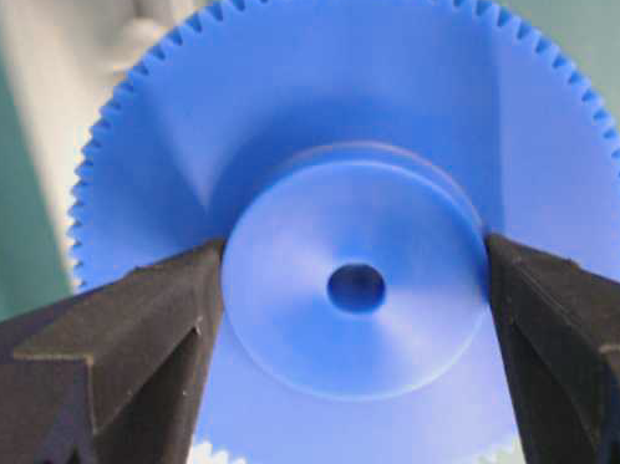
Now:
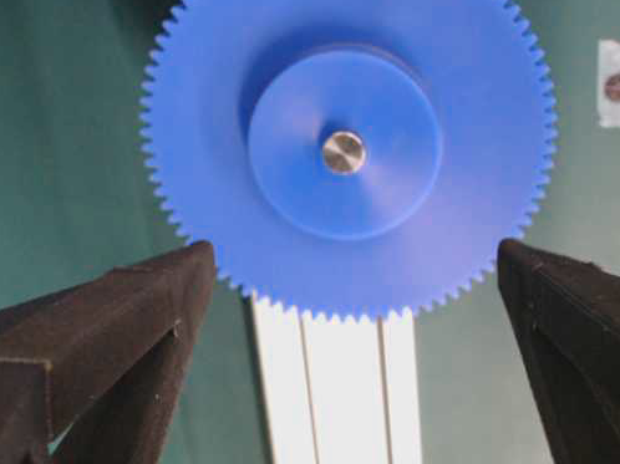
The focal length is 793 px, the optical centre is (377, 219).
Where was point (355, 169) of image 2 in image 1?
moved
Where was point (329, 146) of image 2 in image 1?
moved
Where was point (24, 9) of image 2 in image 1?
out of view
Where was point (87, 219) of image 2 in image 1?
out of view
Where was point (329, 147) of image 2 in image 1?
moved
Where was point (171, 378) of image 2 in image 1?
on the gripper
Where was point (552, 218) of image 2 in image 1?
hidden
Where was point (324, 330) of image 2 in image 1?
hidden
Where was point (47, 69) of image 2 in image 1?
out of view
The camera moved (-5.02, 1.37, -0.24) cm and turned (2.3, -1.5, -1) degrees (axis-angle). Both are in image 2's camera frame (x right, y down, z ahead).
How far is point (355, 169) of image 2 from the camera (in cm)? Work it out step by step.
Same point in image 1: it moved, so can't triangulate
Estimated depth ≈ 22.1 cm
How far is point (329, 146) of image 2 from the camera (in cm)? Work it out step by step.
Same point in image 1: it moved, so can't triangulate
Estimated depth ≈ 21.8 cm
